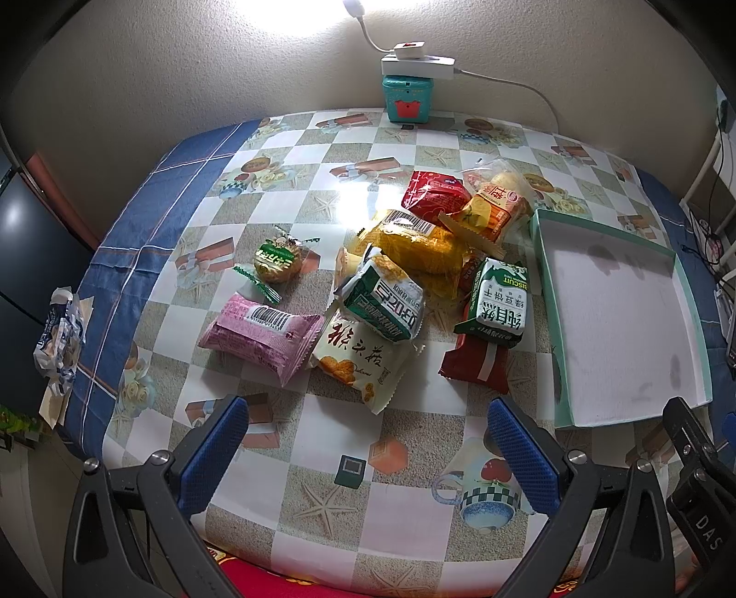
Give the depth of the yellow bag at (414, 244) relative to the camera. Tell me briefly. Answer: Roughly 0.240 metres from the viewpoint.
What's the 3D distance the small gold round sweet at (276, 262) to the pink packet at (265, 336)? Tell me briefly. Answer: Close to 0.086 metres.
depth of the red packet at (433, 193)
Tell me briefly. Answer: Approximately 0.263 metres.
